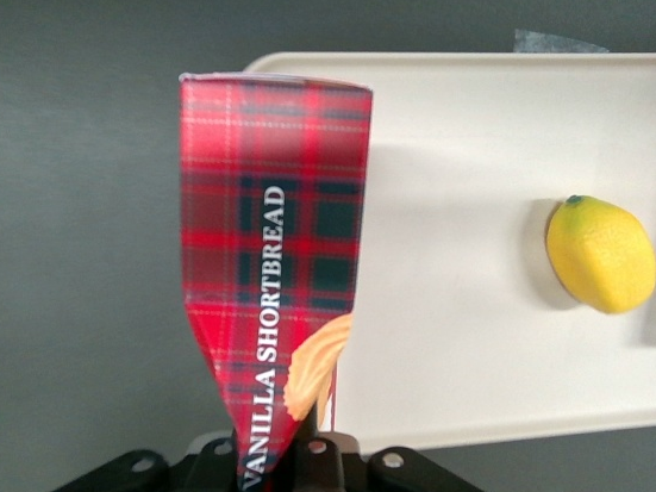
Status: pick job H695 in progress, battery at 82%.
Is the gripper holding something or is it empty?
Holding something
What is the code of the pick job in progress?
The pick job in progress is H695.
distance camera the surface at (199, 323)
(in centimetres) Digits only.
9.9
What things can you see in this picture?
There is a red vanilla shortbread box, a yellow lemon, a cream-coloured tray, a piece of tape and a black gripper on a grey surface.
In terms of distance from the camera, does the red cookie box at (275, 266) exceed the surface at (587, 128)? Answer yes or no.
no
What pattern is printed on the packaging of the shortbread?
Plaid
